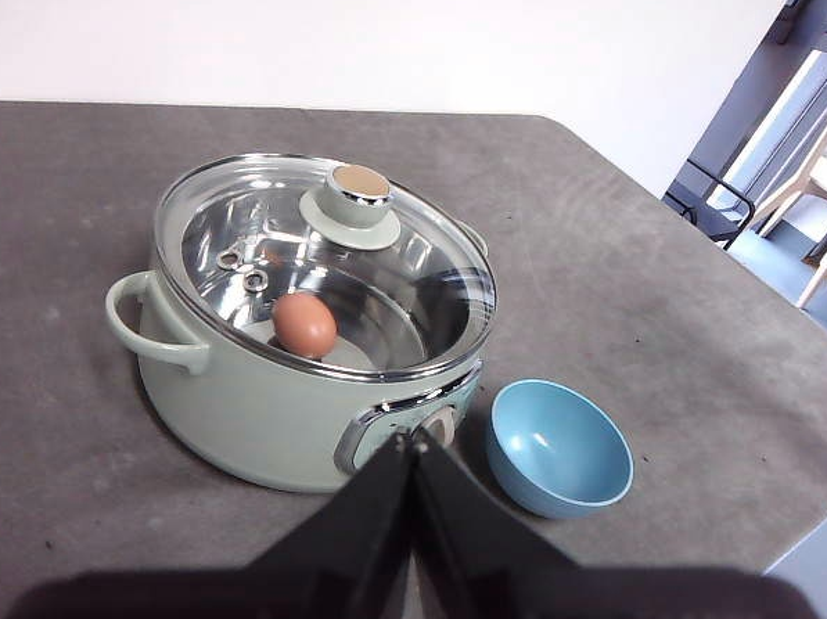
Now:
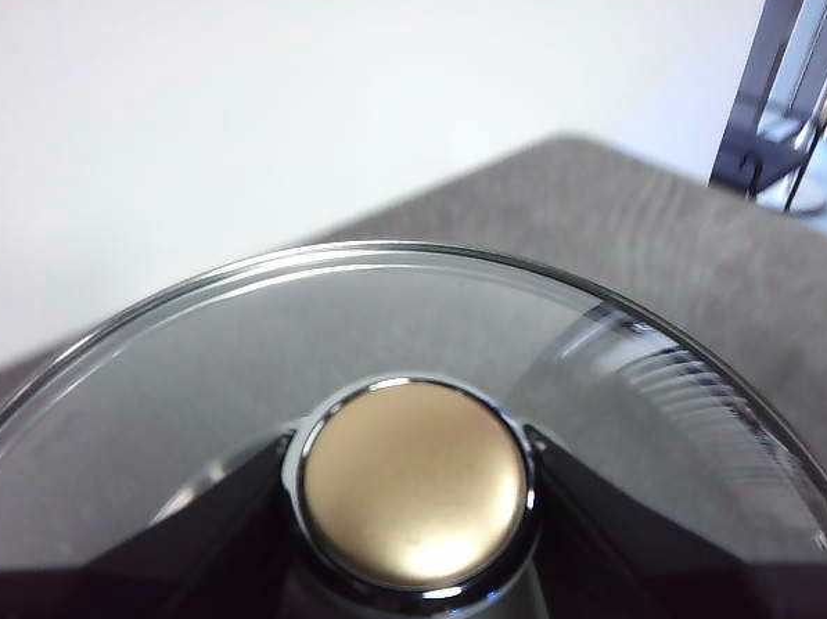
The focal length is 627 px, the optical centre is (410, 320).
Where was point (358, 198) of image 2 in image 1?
[368, 93]
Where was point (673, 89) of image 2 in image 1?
[643, 119]
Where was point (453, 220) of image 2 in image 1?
[439, 139]
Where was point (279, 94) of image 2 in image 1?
out of view
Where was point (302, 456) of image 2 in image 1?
moved
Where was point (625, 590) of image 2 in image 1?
on the gripper
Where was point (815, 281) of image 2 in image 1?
[694, 267]
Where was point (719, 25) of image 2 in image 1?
[695, 81]
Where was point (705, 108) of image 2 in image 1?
[664, 150]
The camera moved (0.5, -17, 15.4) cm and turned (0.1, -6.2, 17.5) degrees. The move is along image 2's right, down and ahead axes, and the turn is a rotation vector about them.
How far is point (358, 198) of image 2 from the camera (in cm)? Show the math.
Same point in image 1: (368, 93)
Lens distortion: small
With the camera's turn undone = (368, 93) rotated by (-0.1, 6.2, -17.5) degrees = (369, 109)
Disparity in y = 109 - 198 = -89 px
Pixels from centre = 109 - 320 = -211 px
Depth = (focal length · move down - pixels from centre · move ahead) / disparity = (627 · (-17) - (-211) · 15.4) / (-89) = (-10659 - (-3249.4)) / (-89) = -7409.6 / (-89) = 83.3 cm
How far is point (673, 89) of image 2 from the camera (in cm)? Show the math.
Same point in image 1: (643, 119)
Lens distortion: small
With the camera's turn undone = (643, 119) rotated by (-0.1, 6.2, -17.5) degrees = (647, 38)
Disparity in y = 38 - 89 = -51 px
Pixels from centre = 38 - 320 = -282 px
Depth = (focal length · move down - pixels from centre · move ahead) / disparity = (627 · (-17) - (-282) · 15.4) / (-51) = (-10659 - (-4342.8)) / (-51) = -6316.2 / (-51) = 123.8 cm
